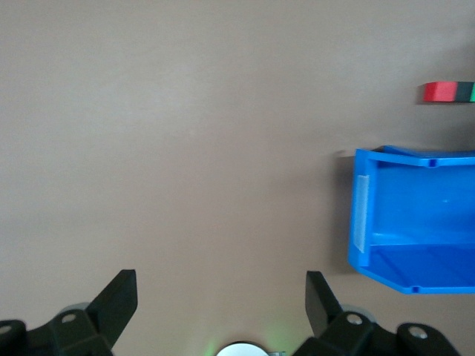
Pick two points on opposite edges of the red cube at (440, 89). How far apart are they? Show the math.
Real span ≈ 3.4 cm
Opposite edges: (440, 81), (440, 101)
Span in pixels = 101 - 81 = 20 px
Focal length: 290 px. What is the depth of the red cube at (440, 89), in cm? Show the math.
Distance = focal length * real span / span in pixels = 290 * 3.4 / 20 = 49.3 cm
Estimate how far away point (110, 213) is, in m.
0.635
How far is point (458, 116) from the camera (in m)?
0.558
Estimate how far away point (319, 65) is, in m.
0.547
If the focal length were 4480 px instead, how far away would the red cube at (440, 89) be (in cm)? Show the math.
Distance = focal length * real span / span in pixels = 4480 * 3.4 / 20 = 761.6 cm
